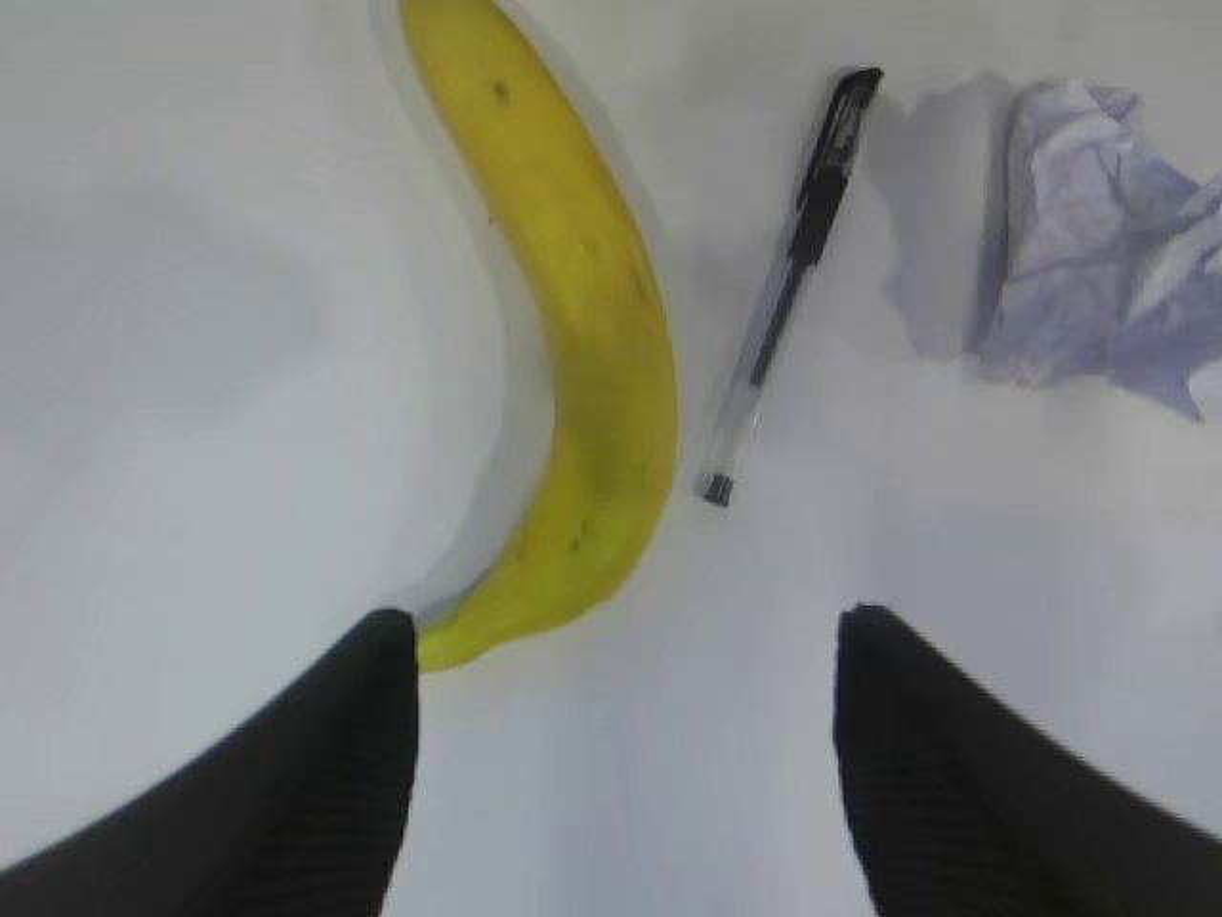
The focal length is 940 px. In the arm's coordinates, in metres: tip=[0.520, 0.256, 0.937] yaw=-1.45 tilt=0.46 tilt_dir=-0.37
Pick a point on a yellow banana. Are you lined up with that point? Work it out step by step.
Yellow banana: pixel (558, 205)
Going straight down, the gripper lands at: (502, 561)
Gap right in the image ≈ 0.013 m
Gap up in the image ≈ 0.097 m
Image right, in the arm's axes = (cos(yaw), sin(yaw)) = (cos(-1.45), sin(-1.45)) = (0.121, -0.993)
Image up, in the arm's axes = (-sin(yaw), cos(yaw)) = (0.993, 0.121)
Move = gap right · image right + gap up · image up = 0.013 · (0.121, -0.993) + 0.097 · (0.993, 0.121) = (0.098, -0.001) m
New position = tip + move = (0.520, 0.256) + (0.098, -0.001) = (0.618, 0.255) m
Length of the move = √(0.098² + (-0.001)²) = 0.098 m
Lined up (within 0.02 m)? 0.098 ≥ 0.02, so no
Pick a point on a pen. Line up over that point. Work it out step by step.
Pen: pixel (825, 182)
Going straight down, the gripper lands at: (502, 561)
Gap right in the image ≈ 0.105 m
Gap up in the image ≈ 0.118 m
Image right, in the arm's axes = (cos(yaw), sin(yaw)) = (cos(-1.45), sin(-1.45)) = (0.121, -0.993)
Image up, in the arm's axes = (-sin(yaw), cos(yaw)) = (0.993, 0.121)
Move = gap right · image right + gap up · image up = 0.105 · (0.121, -0.993) + 0.118 · (0.993, 0.121) = (0.130, -0.090) m
New position = tip + move = (0.520, 0.256) + (0.130, -0.090) = (0.650, 0.166) m
Length of the move = √(0.130² + (-0.090)²) = 0.158 m
Lined up before moving (within 0.02 m)? 0.158 ≥ 0.02, so no
